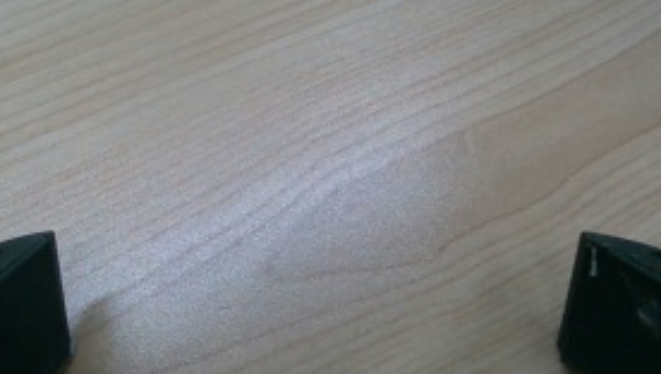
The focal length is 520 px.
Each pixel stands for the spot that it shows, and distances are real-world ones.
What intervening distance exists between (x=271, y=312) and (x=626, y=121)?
0.322ft

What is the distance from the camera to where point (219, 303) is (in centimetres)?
10.0

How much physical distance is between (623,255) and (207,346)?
0.070m

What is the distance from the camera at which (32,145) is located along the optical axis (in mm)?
112

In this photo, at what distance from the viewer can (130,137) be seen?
116 millimetres

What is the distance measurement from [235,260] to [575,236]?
0.240 feet

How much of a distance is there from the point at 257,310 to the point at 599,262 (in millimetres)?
59

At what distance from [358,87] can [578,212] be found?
0.187 ft

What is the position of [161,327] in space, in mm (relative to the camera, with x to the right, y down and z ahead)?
(-33, 27, 96)

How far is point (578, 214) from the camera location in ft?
0.399

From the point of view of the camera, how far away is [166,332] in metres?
0.096

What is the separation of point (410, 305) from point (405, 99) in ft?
0.169

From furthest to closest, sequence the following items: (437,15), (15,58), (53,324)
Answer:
(437,15)
(15,58)
(53,324)

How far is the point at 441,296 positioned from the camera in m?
0.108

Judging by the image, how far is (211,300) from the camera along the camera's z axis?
0.100 metres

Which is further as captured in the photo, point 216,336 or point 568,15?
point 568,15

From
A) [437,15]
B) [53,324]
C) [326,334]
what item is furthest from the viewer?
[437,15]

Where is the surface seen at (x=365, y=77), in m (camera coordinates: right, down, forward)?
(0.008, -0.027, 0.133)

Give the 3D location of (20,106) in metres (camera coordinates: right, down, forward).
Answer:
(-0.074, -0.019, 0.116)

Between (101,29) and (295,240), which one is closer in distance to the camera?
(295,240)

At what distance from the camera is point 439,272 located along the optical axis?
0.110 metres

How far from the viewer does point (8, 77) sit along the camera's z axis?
0.120 meters

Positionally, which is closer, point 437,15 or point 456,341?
point 456,341
